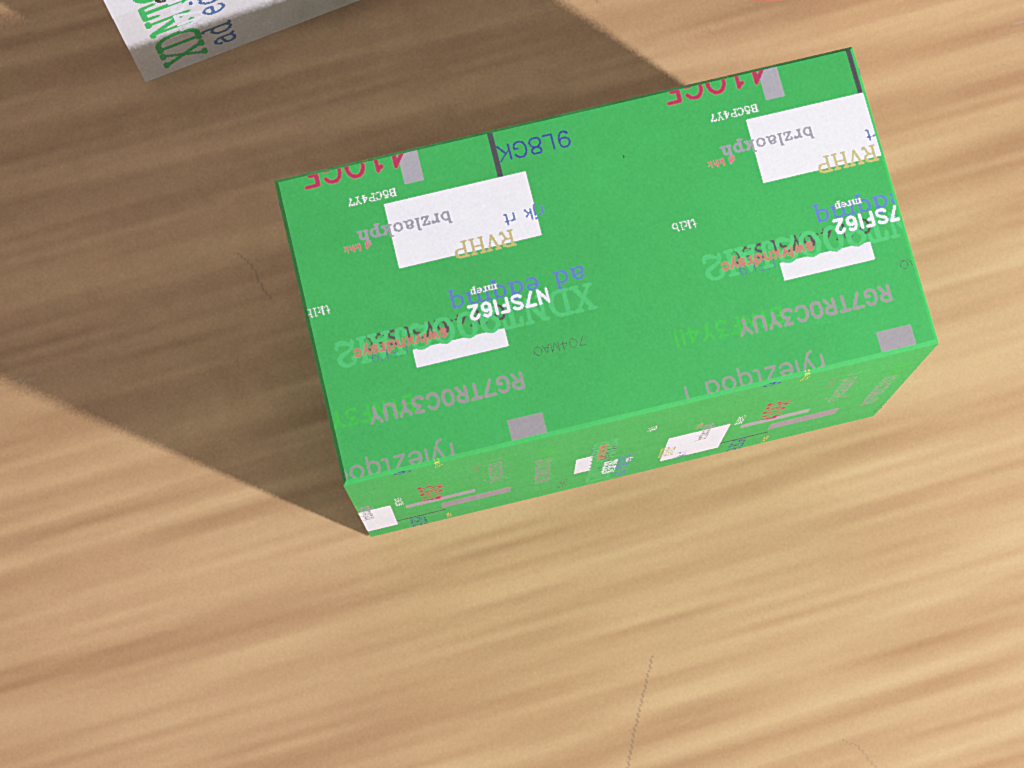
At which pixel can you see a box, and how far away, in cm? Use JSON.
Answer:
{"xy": [606, 290], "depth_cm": 40.6}

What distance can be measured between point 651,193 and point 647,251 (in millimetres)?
12

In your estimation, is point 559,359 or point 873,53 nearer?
point 559,359

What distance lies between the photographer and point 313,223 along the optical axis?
40.9 centimetres

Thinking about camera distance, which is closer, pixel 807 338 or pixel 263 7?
pixel 807 338

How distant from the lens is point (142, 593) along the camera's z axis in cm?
47.2

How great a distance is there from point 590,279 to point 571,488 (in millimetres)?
82

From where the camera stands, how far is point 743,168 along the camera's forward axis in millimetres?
411

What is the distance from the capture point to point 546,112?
495 millimetres

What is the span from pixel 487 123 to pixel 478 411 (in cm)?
11.5

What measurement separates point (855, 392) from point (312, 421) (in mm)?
126

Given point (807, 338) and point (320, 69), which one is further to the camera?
point (320, 69)

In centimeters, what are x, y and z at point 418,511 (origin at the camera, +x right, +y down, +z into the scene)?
(-2.0, 2.8, 45.4)

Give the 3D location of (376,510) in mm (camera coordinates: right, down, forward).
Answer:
(-29, 27, 438)

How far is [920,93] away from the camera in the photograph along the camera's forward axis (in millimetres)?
496

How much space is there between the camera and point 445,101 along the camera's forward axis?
496mm

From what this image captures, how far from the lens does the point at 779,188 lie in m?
0.410

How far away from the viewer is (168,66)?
19.40 inches
